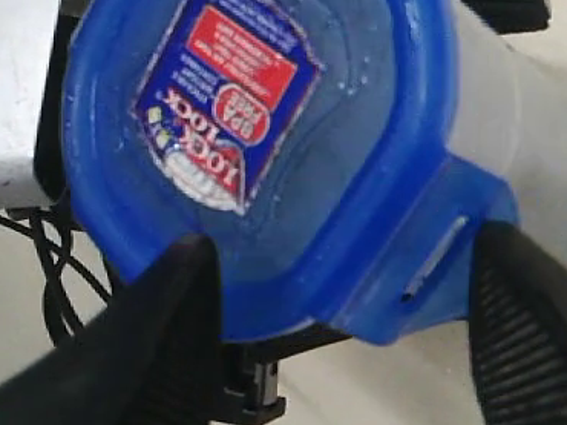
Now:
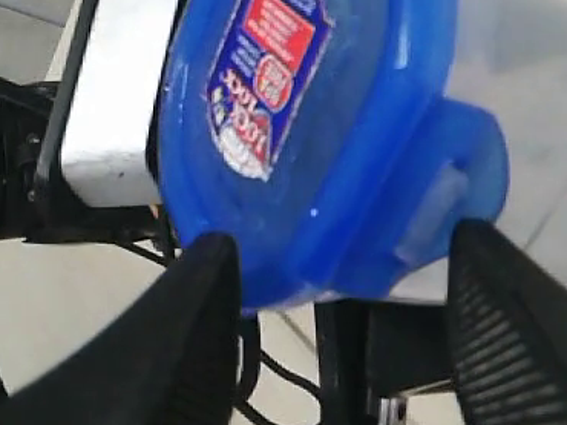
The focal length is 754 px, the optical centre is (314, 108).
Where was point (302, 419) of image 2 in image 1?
hidden
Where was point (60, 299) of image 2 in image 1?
out of view
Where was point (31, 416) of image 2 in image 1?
on the gripper
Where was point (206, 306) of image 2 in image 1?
on the gripper
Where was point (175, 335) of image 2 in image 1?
on the gripper
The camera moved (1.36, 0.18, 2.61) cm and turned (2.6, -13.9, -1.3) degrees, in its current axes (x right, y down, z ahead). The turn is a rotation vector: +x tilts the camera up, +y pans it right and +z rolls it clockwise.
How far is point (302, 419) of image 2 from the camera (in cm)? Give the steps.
Same point in image 1: hidden, so can't triangulate
Estimated depth ≈ 33.2 cm
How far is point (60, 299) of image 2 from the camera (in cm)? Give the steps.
Same point in image 1: out of view, so can't triangulate
Estimated depth ≈ 49.8 cm
